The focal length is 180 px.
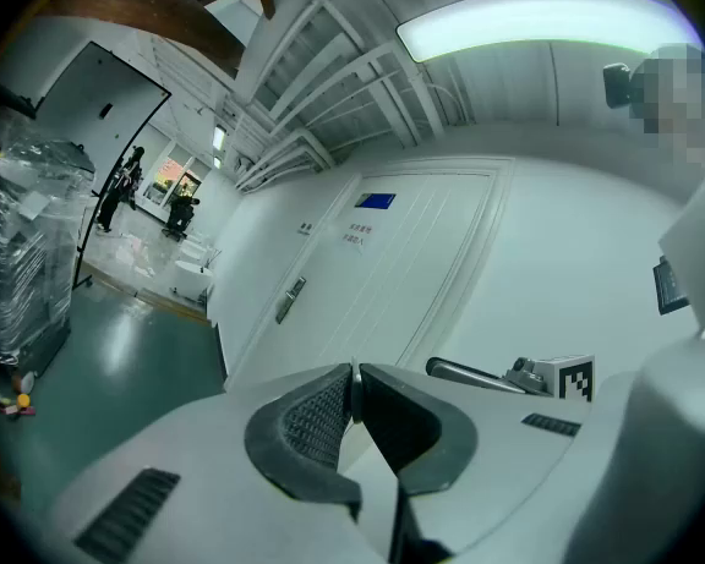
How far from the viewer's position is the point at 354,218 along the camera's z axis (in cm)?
113.9

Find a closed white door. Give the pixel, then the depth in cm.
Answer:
[391,263], 82.7 cm

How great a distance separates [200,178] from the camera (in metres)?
3.776

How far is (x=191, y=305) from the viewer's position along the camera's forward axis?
2478mm

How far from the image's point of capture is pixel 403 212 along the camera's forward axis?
0.914m

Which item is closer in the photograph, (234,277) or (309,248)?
(309,248)

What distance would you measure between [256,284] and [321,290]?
915mm

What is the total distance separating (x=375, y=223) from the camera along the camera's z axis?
1005 mm

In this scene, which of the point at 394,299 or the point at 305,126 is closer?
the point at 394,299

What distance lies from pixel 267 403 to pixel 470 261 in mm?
728

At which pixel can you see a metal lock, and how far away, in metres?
(289,299), 1.169 metres

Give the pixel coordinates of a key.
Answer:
(354, 379)

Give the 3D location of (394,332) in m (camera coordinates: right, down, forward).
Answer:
(0.161, 0.192, 0.683)

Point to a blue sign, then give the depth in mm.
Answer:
(378, 202), 1067 mm

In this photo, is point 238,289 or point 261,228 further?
point 261,228

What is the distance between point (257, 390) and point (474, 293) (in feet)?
2.186

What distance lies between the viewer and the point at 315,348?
885 millimetres

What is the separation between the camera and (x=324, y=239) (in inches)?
48.59

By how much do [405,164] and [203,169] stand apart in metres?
5.673

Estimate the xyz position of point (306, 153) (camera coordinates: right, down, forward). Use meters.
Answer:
(-0.498, -1.391, 1.728)

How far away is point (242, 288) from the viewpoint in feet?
5.924
